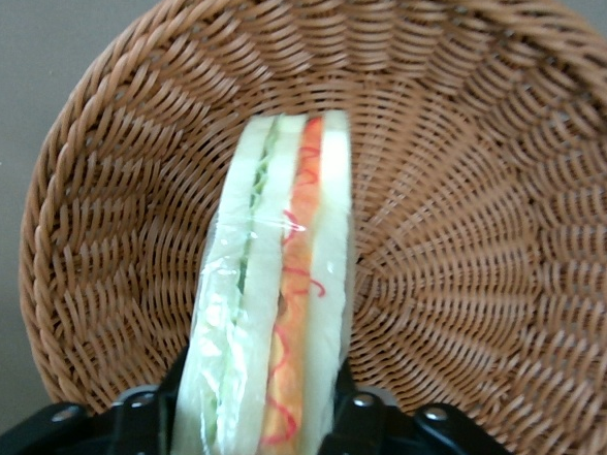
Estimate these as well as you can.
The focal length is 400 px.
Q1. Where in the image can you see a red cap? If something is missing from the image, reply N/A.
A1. N/A

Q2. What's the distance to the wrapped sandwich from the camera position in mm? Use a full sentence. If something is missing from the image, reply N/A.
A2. From the lens, the wrapped sandwich is about 125 mm away.

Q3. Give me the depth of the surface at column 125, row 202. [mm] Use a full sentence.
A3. From the lens, the surface at column 125, row 202 is about 203 mm away.

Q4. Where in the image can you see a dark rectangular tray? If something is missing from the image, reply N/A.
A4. N/A

